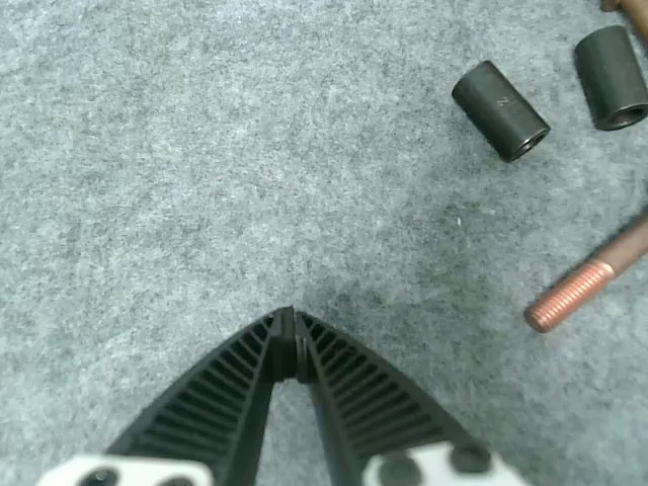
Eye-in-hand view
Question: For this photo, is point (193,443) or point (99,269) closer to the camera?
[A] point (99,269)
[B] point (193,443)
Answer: B

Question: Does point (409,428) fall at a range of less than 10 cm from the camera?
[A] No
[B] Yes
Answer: B

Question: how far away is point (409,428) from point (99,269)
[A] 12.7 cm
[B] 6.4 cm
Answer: A

